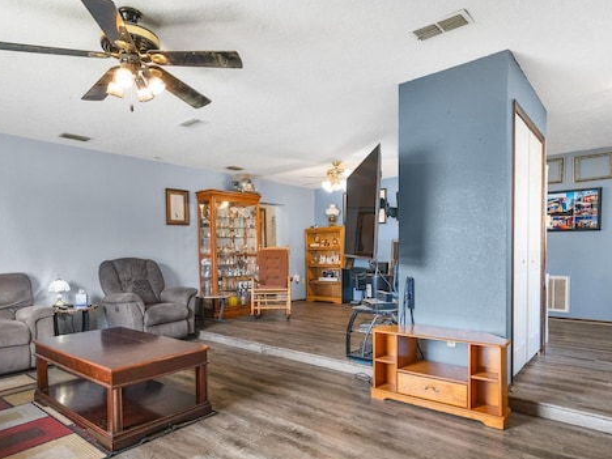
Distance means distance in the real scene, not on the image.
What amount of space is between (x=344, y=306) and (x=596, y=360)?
4.14m

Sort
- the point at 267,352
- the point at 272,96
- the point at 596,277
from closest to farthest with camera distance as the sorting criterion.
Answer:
1. the point at 272,96
2. the point at 267,352
3. the point at 596,277

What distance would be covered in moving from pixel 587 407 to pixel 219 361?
3154 mm

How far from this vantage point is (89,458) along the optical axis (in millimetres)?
2181

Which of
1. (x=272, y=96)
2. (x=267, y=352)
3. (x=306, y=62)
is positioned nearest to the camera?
(x=306, y=62)

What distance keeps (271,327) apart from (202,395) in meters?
2.55

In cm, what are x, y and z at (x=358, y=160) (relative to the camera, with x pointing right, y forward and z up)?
(82, 611, 107)

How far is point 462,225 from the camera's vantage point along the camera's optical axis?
117 inches

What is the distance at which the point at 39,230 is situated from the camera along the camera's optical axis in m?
4.66

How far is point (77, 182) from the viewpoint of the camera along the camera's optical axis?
199 inches

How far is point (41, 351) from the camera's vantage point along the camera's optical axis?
117 inches

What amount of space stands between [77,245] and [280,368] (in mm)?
3188

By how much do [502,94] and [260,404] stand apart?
9.51 ft

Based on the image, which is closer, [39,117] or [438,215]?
[438,215]

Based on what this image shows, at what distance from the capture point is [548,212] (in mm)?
5734

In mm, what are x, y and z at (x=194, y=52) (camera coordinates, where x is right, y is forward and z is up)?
(-627, 2198, 984)

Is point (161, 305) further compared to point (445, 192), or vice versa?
point (161, 305)

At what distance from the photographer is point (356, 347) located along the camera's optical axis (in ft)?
13.7

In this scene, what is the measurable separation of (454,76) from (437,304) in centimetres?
178

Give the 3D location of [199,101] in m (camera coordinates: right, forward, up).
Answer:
(-0.75, 2.76, 0.90)

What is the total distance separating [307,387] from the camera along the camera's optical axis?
10.7 feet

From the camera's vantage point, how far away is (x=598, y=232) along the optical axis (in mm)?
5331

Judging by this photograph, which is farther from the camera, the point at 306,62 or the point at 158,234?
the point at 158,234
